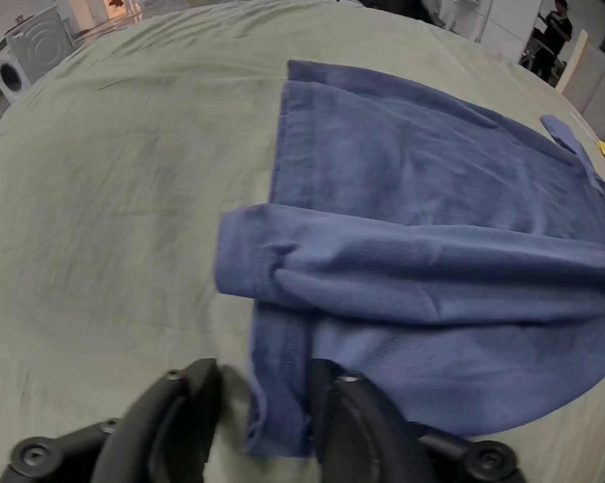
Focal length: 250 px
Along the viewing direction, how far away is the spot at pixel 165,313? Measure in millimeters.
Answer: Roughly 108 millimeters.
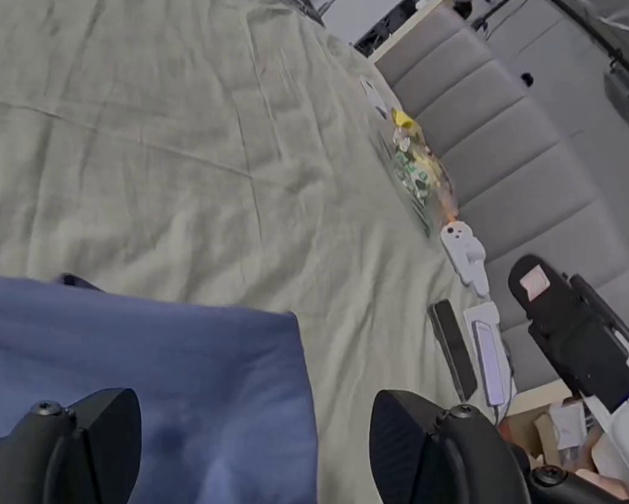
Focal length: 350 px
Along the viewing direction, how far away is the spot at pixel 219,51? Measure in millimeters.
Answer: Roughly 444 millimeters.
